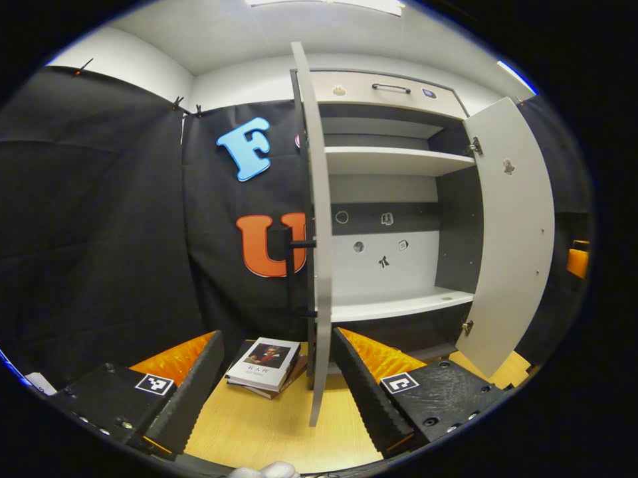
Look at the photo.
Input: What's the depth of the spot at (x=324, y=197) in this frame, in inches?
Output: 7.6 in or so.
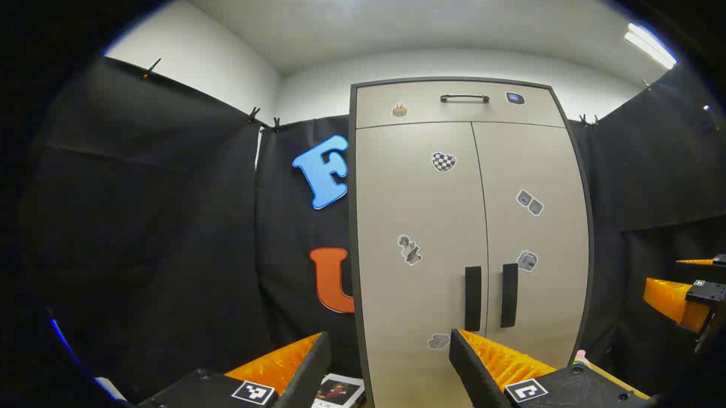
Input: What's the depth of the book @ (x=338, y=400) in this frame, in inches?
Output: 18.9 in or so.
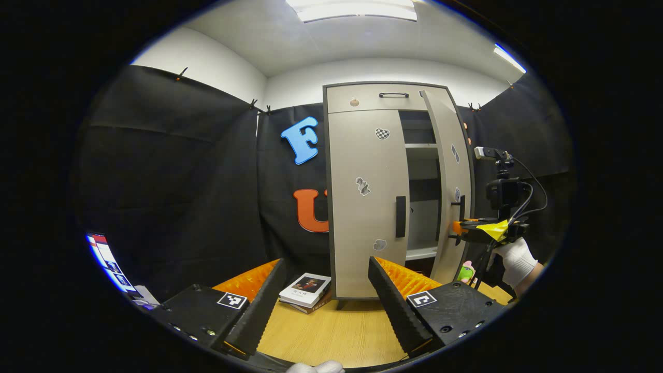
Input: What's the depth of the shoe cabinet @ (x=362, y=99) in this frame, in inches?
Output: 20.0 in or so.
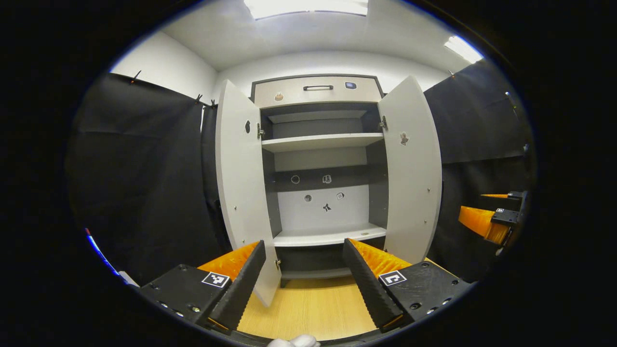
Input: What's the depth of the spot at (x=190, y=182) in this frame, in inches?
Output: 31.3 in or so.
